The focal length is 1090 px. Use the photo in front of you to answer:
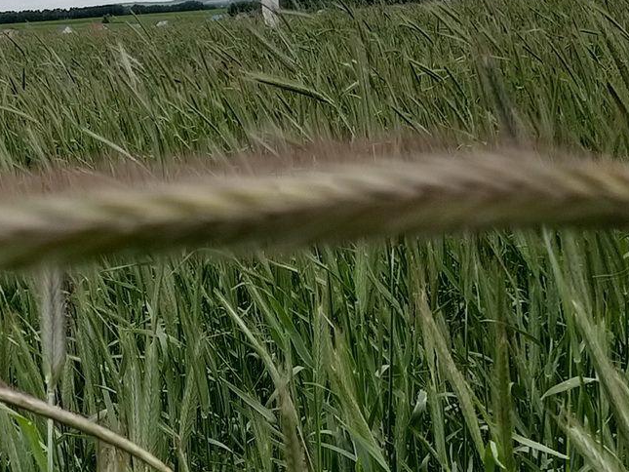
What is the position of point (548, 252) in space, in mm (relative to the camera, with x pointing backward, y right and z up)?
(-1271, 270, -19)

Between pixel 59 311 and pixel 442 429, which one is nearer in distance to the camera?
pixel 59 311

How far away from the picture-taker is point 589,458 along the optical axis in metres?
0.86

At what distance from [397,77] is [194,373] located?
6.73ft

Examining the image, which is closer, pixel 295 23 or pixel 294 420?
pixel 294 420

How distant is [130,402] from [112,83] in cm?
289

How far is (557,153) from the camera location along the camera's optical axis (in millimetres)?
450

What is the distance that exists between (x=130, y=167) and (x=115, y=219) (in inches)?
6.9

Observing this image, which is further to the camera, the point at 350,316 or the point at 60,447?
the point at 350,316

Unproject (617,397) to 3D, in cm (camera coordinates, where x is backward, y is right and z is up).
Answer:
(-92, 25, -14)

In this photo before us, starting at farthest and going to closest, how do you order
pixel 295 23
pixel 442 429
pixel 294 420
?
pixel 295 23 → pixel 442 429 → pixel 294 420

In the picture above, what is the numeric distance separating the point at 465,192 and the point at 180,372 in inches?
56.8

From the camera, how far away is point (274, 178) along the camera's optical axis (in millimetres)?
381

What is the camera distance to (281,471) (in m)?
1.55

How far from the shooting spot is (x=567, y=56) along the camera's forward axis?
303cm

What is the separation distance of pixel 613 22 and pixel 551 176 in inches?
95.8

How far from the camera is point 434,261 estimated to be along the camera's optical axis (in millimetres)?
1848

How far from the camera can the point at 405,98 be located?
2.84 m

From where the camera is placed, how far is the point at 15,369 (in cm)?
174

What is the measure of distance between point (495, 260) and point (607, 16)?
1339 mm

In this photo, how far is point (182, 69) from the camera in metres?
3.91

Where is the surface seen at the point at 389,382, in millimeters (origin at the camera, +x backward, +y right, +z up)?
(-1568, 108, -212)

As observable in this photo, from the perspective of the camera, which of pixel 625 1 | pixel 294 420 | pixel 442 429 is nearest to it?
pixel 294 420
